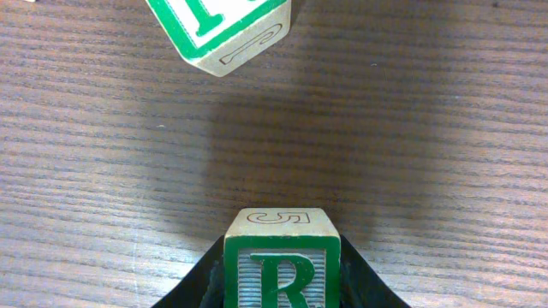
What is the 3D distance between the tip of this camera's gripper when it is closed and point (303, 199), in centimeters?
2.1

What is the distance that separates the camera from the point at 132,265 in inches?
4.20

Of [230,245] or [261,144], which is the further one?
[261,144]

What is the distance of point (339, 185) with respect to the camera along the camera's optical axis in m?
0.099

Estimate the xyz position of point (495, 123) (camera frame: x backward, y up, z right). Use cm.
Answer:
(-9.3, 1.0, 7.4)

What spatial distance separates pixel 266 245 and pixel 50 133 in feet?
0.292

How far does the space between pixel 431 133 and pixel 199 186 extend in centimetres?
8.3

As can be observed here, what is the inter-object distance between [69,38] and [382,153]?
4.50 inches

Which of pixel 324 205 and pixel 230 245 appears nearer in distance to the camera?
pixel 230 245

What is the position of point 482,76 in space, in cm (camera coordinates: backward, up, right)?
(-9.1, 2.6, 6.8)

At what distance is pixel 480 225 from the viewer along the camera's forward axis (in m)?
0.099

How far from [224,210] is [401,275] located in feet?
0.230

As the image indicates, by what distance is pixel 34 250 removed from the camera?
0.107 meters

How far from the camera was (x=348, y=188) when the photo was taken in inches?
3.89

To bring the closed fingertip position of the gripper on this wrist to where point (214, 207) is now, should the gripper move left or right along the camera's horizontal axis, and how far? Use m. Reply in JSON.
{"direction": "left", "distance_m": 0.022}

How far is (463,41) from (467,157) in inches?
1.53

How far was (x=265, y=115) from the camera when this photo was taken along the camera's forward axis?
9.6 cm

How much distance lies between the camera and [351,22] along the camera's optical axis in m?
0.090

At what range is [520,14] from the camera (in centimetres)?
8.8

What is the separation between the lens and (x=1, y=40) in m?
0.095

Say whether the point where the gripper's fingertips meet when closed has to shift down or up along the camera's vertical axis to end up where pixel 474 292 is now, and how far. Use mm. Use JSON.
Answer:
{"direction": "down", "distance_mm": 18}

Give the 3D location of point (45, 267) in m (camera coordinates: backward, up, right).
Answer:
(-0.108, -0.044, -0.091)

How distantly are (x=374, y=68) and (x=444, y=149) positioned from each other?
0.037 meters

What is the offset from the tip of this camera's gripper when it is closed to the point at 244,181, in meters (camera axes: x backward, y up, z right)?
(-0.005, 0.024, -0.011)
